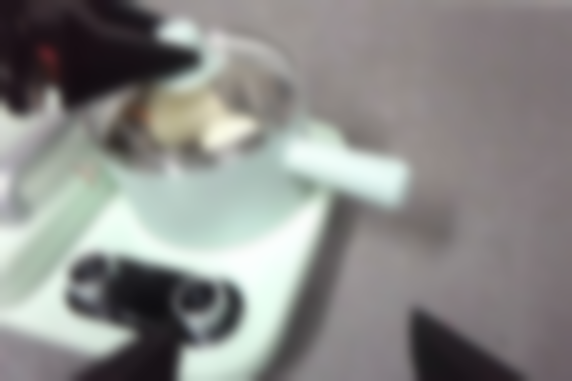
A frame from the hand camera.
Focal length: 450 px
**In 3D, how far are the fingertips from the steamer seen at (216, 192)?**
The gap between the jaw tips and the steamer seen at (216, 192) is about 18.7 centimeters.

